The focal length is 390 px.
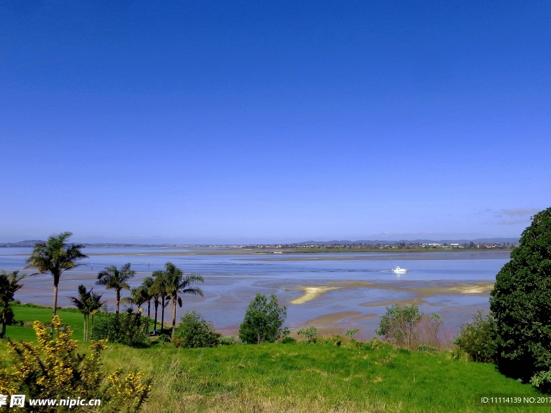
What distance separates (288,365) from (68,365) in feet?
34.3

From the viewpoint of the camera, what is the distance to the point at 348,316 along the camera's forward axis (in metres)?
36.5

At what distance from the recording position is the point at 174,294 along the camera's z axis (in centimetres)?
3821

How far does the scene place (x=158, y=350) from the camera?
53.4ft

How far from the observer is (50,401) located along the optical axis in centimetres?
490

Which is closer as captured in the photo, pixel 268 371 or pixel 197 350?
pixel 268 371

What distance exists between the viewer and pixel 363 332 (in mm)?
29741

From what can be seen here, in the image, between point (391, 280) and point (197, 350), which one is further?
point (391, 280)

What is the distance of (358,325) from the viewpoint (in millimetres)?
32763

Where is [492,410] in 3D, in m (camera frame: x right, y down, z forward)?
(5.30, 4.98, 9.32)

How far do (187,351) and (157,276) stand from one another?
23.4 m

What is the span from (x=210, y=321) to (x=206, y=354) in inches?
785

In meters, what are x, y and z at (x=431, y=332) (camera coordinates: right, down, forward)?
(9.73, 7.84, 23.97)

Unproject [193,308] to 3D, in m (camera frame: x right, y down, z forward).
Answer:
(-9.01, 11.24, 43.84)

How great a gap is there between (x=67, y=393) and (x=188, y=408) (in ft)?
8.16

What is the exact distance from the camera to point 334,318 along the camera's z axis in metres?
36.1

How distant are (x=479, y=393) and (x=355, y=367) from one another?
4369mm

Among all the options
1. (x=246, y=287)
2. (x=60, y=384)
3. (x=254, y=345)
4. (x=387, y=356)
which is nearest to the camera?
(x=60, y=384)

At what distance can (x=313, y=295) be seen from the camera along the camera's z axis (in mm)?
49528

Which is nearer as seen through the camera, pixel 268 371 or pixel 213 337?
pixel 268 371

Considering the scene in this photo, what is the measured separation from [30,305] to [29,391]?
5076 centimetres

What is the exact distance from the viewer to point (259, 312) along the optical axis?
83.4ft

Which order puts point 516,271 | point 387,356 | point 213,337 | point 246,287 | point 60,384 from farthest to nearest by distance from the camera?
point 246,287 > point 213,337 > point 387,356 > point 516,271 > point 60,384
